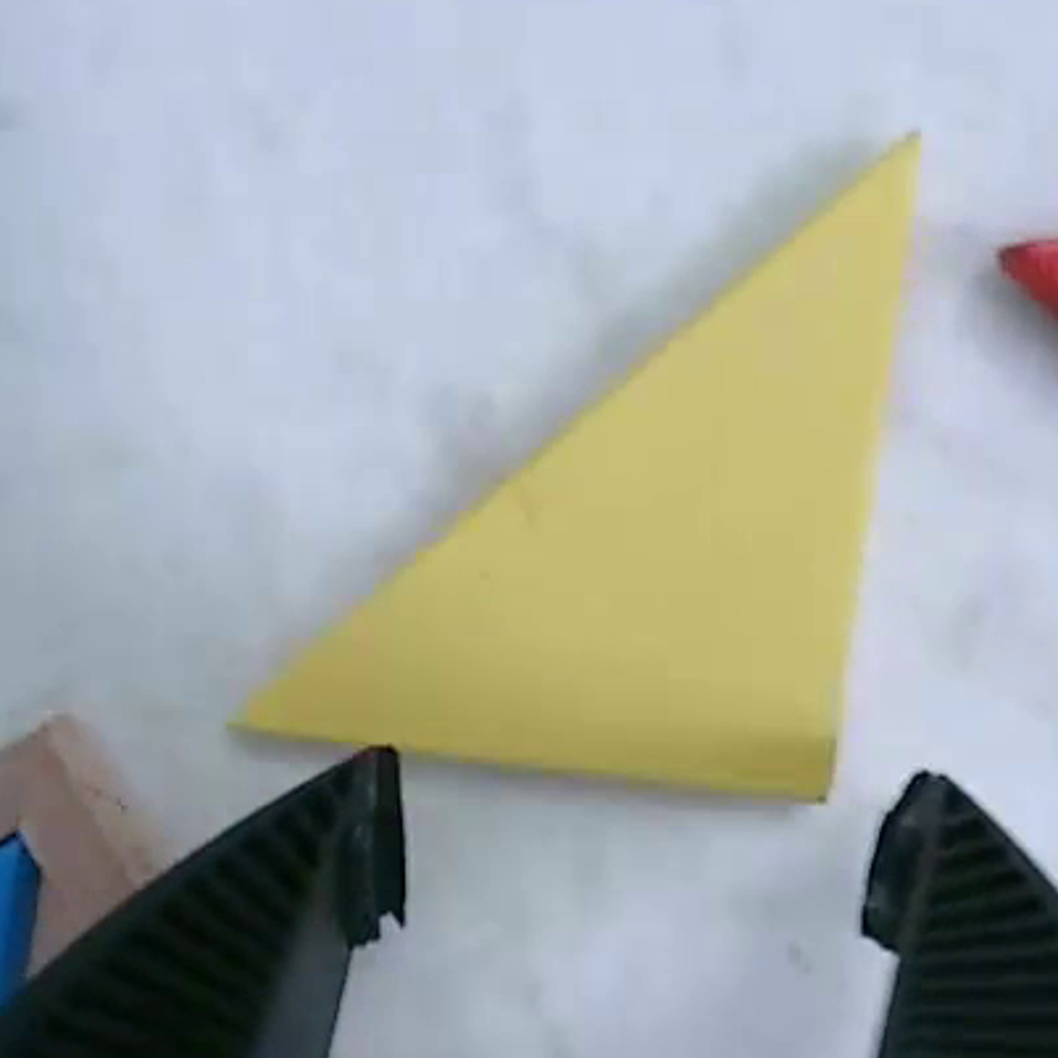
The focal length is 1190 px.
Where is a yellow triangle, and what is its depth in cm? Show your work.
Position in the image: (656, 609)
Endpoints: (568, 424), (838, 740)
Size in pixels = sqrt((838 - 568)**2 + (740 - 424)**2) = 416 px
Actual size ~ 4.7 cm
Depth = focal length * actual size / size in pixels = 1190 * 4.7 / 416 = 13.4 cm
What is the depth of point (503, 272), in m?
0.136
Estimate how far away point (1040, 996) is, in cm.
8.9
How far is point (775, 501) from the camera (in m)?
0.132
